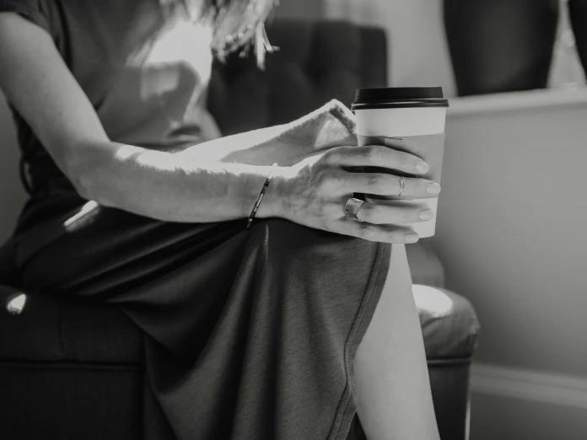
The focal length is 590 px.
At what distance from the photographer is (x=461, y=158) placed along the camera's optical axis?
1501 millimetres

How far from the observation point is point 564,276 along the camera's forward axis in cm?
130

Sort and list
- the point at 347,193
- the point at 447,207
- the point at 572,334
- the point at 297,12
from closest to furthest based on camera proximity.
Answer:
the point at 347,193
the point at 572,334
the point at 447,207
the point at 297,12

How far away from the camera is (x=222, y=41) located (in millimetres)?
1252

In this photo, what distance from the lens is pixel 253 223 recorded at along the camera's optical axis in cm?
72

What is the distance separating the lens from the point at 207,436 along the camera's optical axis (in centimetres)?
71

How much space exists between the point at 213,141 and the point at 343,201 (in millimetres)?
300

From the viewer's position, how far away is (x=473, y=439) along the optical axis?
1423 millimetres

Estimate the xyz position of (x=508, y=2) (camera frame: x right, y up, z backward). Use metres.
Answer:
(0.45, 0.46, -1.25)

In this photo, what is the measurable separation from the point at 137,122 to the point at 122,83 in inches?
2.8

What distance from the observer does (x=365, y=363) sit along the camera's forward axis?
0.71m

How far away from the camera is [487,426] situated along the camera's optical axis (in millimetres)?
1403

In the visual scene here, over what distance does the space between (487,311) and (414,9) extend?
89 cm

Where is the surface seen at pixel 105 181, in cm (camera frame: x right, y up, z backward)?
(-25, 5, -78)

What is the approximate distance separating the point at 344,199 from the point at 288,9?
150 cm

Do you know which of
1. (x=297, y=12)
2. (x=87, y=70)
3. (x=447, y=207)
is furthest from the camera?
(x=297, y=12)

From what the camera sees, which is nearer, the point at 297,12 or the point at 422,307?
the point at 422,307

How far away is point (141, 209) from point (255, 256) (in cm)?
19

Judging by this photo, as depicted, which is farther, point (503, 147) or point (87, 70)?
point (503, 147)

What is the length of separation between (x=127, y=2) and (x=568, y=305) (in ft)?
3.56

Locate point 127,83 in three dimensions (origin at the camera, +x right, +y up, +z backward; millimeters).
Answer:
(-284, 235, -1009)

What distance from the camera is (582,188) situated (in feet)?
4.20

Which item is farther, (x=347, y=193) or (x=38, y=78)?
(x=38, y=78)
